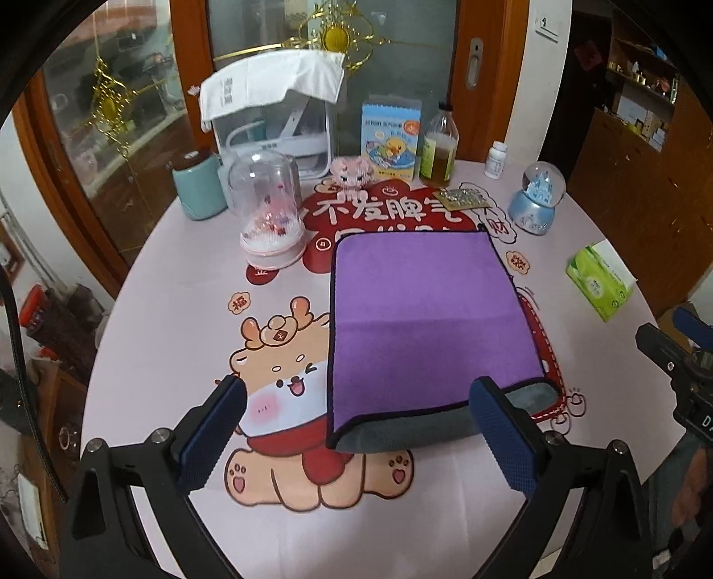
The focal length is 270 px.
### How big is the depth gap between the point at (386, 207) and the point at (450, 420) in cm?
24.7 cm

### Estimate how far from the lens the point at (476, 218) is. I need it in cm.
50.3 cm

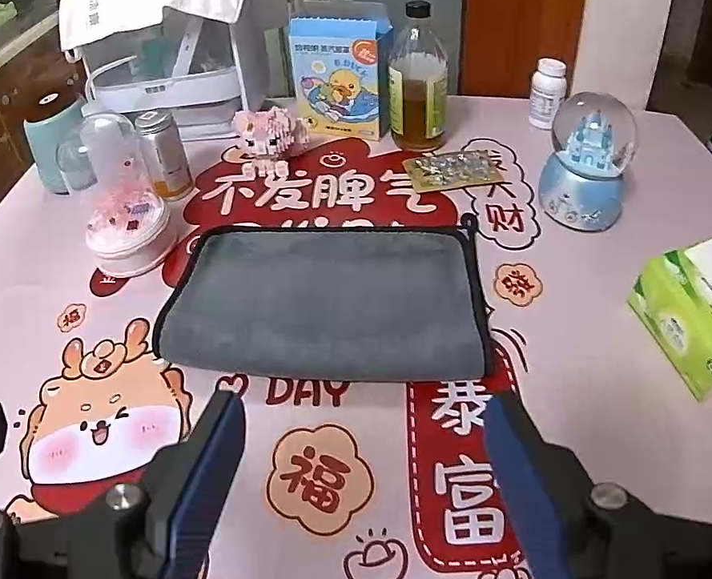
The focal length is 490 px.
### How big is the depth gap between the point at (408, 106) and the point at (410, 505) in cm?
24.4 cm

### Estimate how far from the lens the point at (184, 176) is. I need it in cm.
58.6 cm

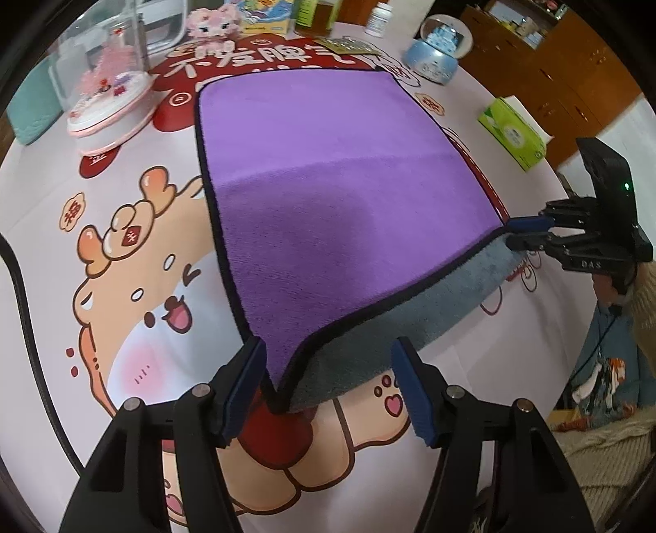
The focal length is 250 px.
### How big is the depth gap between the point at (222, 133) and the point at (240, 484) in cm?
7.0 cm

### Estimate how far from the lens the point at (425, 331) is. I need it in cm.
15.6 cm

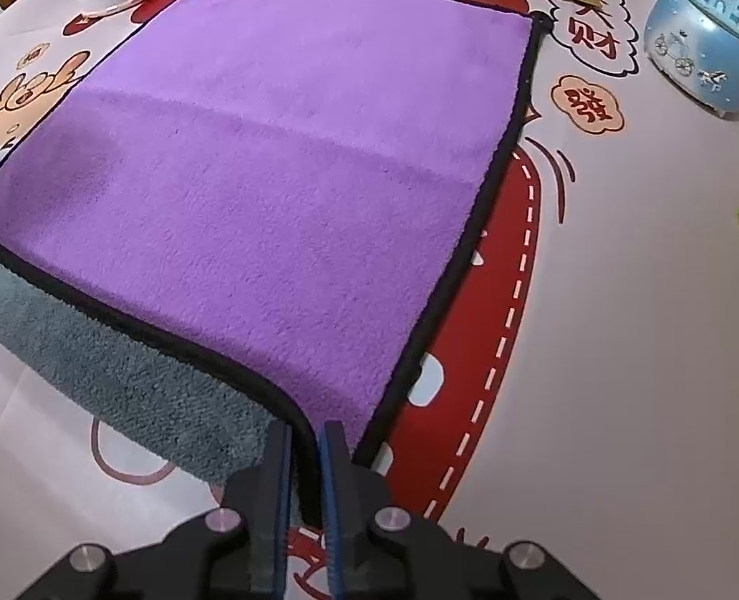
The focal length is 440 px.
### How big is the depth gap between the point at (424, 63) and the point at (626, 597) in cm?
10.8 cm

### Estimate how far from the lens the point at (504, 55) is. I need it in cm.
23.8 cm

